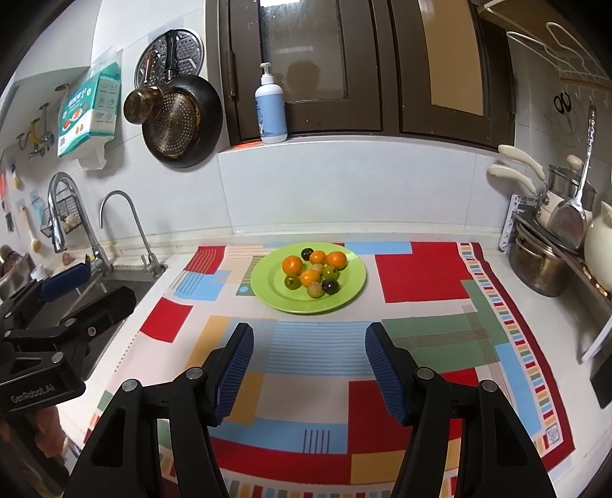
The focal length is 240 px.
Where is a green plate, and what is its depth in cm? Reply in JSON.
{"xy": [268, 275], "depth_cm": 46.1}
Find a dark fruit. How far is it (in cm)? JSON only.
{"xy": [330, 286], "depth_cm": 40.0}
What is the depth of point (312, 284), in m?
0.404
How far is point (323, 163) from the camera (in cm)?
45.9
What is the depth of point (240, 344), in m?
0.098
